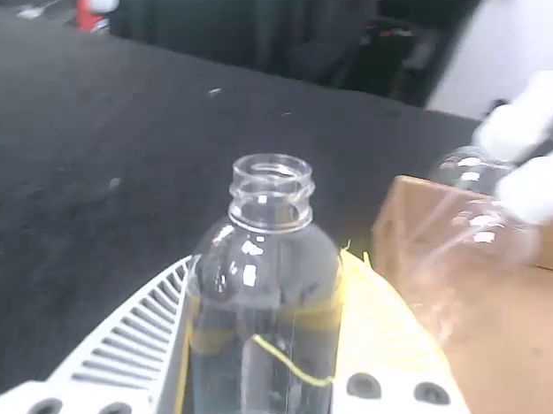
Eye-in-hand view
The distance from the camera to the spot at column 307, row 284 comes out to 9.9 cm.
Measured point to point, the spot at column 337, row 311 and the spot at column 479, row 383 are 18.8 cm apart.
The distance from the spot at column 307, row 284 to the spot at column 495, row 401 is 20.0 cm.
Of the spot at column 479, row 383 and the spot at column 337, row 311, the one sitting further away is the spot at column 479, row 383.
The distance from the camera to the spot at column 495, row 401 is 23.3 cm.
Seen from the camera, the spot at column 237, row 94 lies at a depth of 47.0 cm.
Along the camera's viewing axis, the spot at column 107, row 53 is 51.2 cm out.
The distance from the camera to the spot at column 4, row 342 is 22.2 cm.
